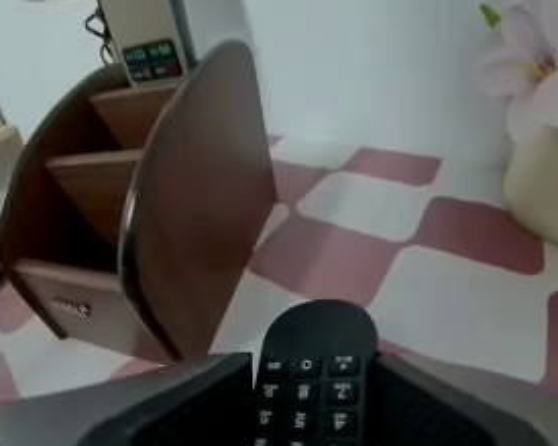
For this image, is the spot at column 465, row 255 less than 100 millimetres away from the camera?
Nope.

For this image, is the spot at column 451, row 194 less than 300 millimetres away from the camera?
Yep.

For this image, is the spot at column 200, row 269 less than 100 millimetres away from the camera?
Nope.

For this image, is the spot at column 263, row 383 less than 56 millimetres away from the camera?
Nope.

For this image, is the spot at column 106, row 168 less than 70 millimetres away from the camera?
Nope.

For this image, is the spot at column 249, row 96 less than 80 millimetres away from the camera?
Nope.

